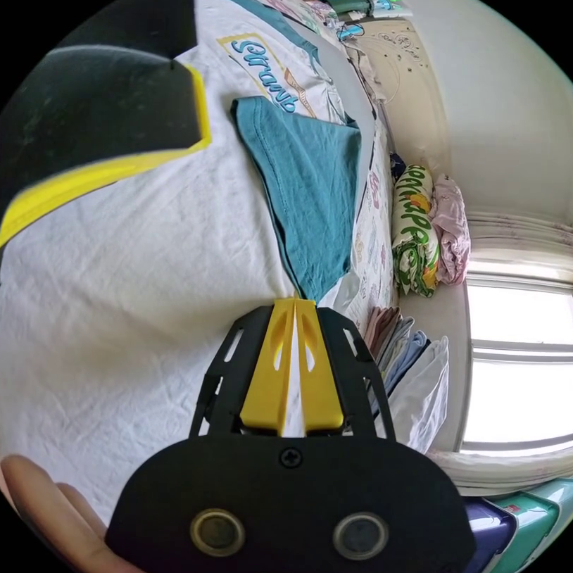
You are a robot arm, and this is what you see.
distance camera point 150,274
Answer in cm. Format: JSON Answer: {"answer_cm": 13.5}
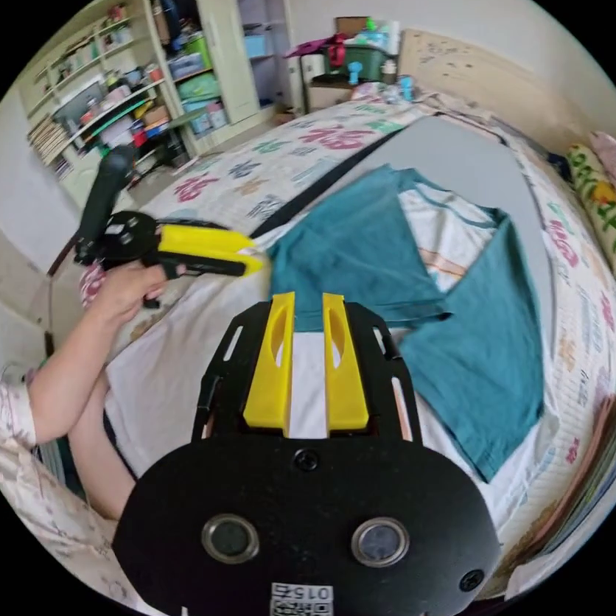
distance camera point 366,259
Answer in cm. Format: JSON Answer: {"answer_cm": 34.7}
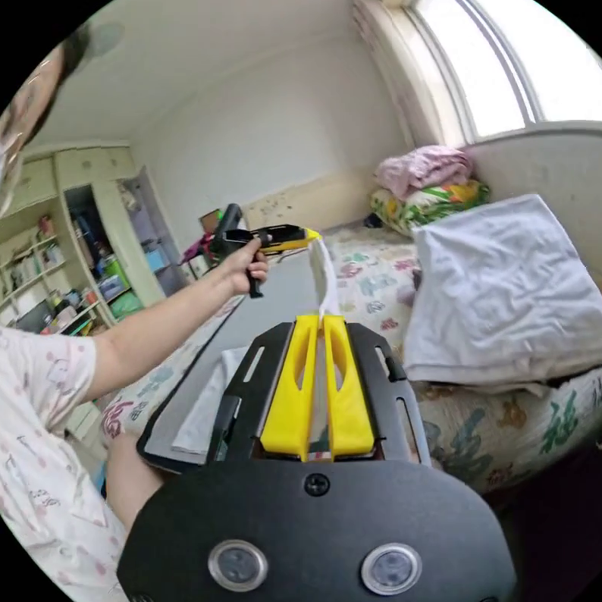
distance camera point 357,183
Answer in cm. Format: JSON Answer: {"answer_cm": 288.3}
